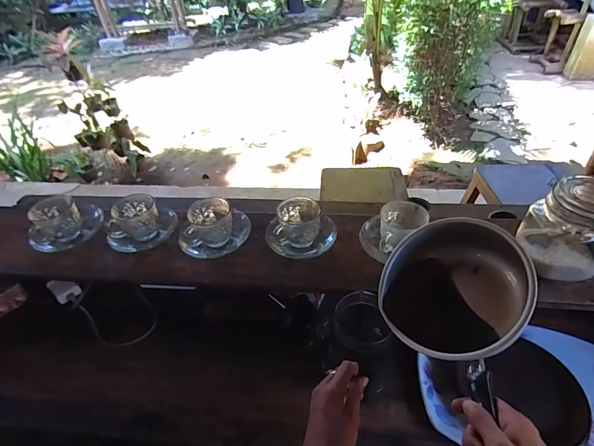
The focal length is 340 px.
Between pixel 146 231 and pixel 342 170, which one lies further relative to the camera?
pixel 342 170

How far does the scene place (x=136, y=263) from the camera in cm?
65.1

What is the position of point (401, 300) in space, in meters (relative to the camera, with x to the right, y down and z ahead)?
(0.154, 0.113, 0.499)

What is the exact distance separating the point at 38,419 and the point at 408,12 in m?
2.861

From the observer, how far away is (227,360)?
2.122 ft

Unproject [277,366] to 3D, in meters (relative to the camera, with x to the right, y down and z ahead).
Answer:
(-0.035, 0.259, 0.614)

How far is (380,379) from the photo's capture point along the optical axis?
0.602 metres

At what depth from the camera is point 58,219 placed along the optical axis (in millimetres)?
713

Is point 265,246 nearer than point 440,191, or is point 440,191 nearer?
point 265,246

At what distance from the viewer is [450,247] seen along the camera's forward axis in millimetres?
516

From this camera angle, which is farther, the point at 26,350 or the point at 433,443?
the point at 26,350

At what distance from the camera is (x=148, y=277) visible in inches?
24.60

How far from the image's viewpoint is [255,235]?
2.277ft

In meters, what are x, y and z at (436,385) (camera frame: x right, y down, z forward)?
(0.237, 0.276, 0.579)

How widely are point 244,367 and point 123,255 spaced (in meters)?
0.318

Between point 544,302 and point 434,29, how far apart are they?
243.4 cm

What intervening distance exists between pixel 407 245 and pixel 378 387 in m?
0.266

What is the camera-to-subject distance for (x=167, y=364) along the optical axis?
664mm

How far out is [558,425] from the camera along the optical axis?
1.690ft

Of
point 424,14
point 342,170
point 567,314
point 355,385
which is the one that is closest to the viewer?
point 355,385

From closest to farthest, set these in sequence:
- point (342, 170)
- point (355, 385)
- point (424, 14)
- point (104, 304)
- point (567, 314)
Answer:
point (355, 385) < point (567, 314) < point (104, 304) < point (342, 170) < point (424, 14)

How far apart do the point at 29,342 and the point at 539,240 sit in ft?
3.308

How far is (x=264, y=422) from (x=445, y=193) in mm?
2157
